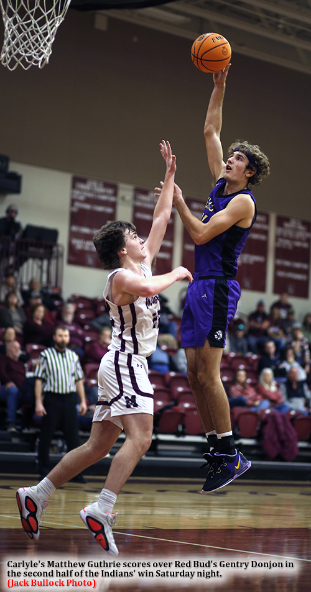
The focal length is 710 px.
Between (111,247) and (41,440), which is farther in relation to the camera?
(41,440)

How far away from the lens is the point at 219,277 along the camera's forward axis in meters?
4.74

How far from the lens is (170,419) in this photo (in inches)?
432

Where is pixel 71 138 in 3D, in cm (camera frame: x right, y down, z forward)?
(-196, -368, 1653)

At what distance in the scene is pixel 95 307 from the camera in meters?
15.4

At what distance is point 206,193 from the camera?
732 inches

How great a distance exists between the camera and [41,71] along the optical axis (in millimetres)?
15930

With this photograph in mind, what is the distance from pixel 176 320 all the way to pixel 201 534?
10.9m

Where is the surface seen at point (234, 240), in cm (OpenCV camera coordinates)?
(53, -37, 473)

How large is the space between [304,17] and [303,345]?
7.53 meters

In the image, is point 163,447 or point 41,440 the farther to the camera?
point 163,447

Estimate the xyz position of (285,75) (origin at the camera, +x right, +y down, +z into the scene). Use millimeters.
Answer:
(3638, -6165, 19750)

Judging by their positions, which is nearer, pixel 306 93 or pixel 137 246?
pixel 137 246

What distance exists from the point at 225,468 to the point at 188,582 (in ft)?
4.57

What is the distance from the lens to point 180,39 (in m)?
18.0

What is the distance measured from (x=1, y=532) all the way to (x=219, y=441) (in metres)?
1.53

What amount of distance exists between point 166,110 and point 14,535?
1490 centimetres

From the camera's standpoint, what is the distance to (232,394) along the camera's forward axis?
12.1 metres

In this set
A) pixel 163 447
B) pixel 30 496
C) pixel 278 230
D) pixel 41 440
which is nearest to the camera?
pixel 30 496

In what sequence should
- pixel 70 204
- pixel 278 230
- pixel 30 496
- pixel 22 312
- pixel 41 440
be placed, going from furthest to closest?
pixel 278 230
pixel 70 204
pixel 22 312
pixel 41 440
pixel 30 496

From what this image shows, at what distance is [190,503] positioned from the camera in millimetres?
7438

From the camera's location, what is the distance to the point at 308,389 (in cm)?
1433

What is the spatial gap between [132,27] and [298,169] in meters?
6.14
